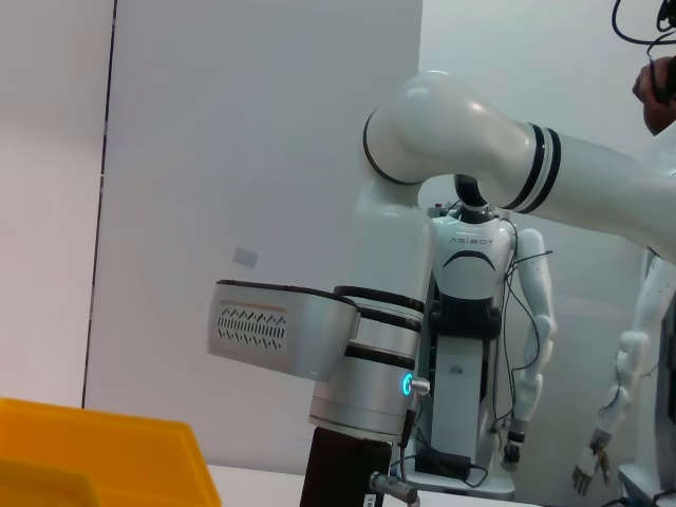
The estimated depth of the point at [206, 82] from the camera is 83.6 cm.
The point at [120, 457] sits 52.7 cm from the camera.
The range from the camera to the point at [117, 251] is 83.9 cm.
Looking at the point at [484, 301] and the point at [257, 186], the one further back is the point at [484, 301].
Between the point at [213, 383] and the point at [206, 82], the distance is 38.7 cm.
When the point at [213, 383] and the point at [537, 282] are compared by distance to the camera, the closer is the point at [213, 383].
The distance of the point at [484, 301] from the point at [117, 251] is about 169.0 cm.
